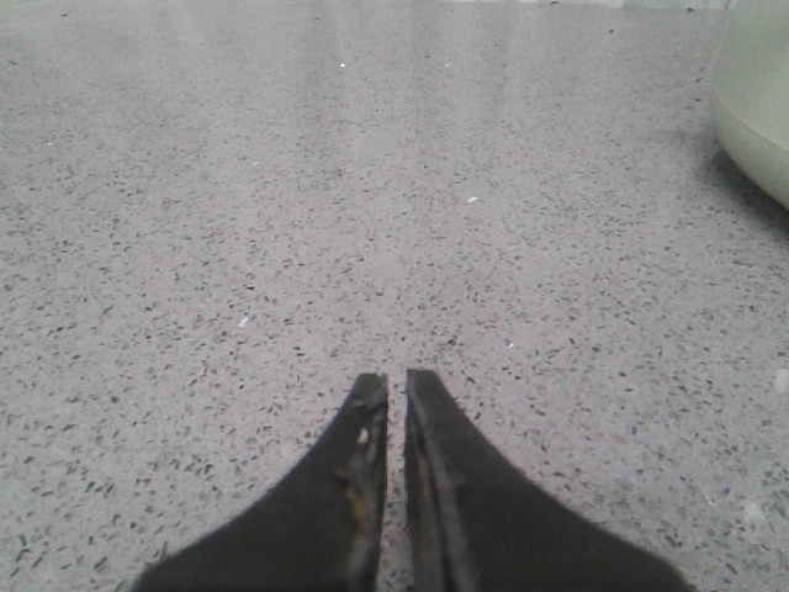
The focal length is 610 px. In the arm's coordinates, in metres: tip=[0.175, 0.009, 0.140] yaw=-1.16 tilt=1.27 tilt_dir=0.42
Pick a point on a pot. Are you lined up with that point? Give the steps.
Pot: at (755, 100)
Spot straight below the gripper: (389, 548)
Error right in the picture ≈ 0.141 m
Error up in the picture ≈ 0.159 m
Picture right, in the arm's axes = (cos(yaw), sin(yaw)) = (cos(-1.16), sin(-1.16)) = (0.399, -0.917)
Picture up, in the arm's axes = (-sin(yaw), cos(yaw)) = (0.917, 0.399)
Move = error right × picture right + error up × picture up = 0.141 × (0.399, -0.917) + 0.159 × (0.917, 0.399) = (0.202, -0.066) m
Target = tip + move = (0.175, 0.009) + (0.202, -0.066) = (0.377, -0.057) m
Length of the move = √(0.202² + (-0.066)²) = 0.213 m
Lined up (within 0.02 m)? 0.213 ≥ 0.02, so no
